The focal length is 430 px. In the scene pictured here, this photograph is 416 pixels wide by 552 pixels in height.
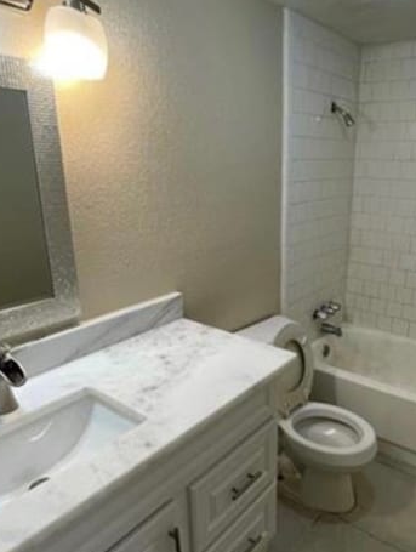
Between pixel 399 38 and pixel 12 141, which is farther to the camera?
pixel 399 38

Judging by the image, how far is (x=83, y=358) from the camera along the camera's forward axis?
4.71 feet

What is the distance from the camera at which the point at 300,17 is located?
6.68 ft

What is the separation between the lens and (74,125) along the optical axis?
137cm

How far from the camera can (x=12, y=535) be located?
0.77 meters

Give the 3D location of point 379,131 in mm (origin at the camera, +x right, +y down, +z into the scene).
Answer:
(1046, -868, 2543)

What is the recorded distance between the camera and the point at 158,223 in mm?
1627

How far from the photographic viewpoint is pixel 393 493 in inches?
73.5

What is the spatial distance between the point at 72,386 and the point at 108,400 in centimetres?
14

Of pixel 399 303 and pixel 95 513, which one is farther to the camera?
pixel 399 303

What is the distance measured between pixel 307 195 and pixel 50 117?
1.39 meters

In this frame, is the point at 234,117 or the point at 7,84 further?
the point at 234,117

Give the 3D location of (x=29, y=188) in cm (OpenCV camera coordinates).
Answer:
(-48, -24, 131)

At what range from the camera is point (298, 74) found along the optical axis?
2.09 meters

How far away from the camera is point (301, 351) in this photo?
2.07 meters

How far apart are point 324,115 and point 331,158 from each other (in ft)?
0.80

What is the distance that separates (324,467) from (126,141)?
1.46 metres

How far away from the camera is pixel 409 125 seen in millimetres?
2424

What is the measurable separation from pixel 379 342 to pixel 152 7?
2.20 meters

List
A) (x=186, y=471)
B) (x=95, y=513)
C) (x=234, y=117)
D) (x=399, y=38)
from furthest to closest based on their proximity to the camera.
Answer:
(x=399, y=38), (x=234, y=117), (x=186, y=471), (x=95, y=513)

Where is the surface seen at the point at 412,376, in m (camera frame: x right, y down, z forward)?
(1.32, 0.65, 2.58)

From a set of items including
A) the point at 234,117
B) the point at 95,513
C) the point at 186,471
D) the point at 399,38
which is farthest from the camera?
the point at 399,38

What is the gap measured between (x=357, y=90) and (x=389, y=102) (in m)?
0.21
